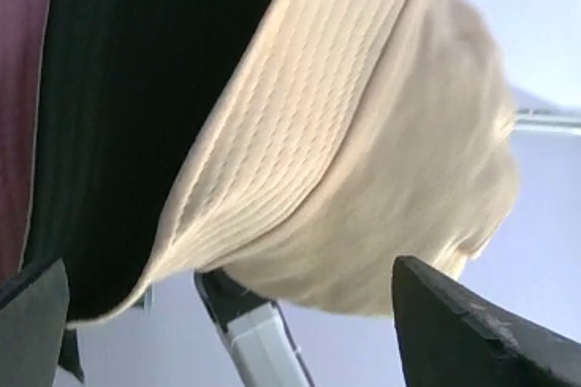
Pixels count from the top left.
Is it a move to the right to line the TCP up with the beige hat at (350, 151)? yes
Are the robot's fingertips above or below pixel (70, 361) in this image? Above.
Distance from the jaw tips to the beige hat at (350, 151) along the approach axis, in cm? 5.6cm forward.
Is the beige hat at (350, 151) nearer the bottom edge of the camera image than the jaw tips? No.
